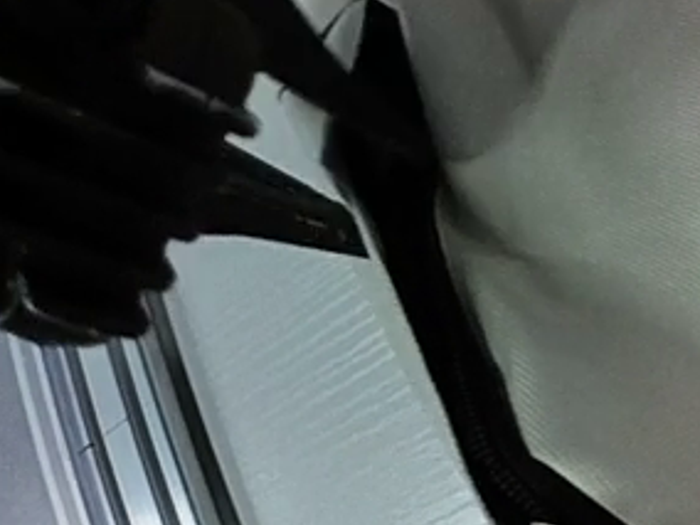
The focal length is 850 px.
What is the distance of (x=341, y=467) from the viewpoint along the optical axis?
0.255 meters

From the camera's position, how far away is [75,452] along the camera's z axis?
1.070ft

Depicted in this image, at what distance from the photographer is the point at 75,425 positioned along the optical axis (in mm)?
328

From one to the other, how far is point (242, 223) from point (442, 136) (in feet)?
0.190

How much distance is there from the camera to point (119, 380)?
0.312 m

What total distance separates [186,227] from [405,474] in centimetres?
18.1

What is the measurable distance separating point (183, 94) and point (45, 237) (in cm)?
1.6

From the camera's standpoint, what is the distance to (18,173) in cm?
6.3

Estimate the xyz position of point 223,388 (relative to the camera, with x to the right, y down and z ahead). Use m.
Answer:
(-0.044, 0.043, 0.289)

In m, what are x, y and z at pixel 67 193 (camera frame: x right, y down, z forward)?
(-0.023, -0.005, 0.066)

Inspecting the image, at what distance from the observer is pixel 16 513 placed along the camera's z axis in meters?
0.360

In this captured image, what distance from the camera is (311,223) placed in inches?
6.78

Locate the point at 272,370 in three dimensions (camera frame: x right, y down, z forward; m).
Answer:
(-0.025, 0.035, 0.274)

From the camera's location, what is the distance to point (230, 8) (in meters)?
0.068

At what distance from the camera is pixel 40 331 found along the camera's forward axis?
71 mm
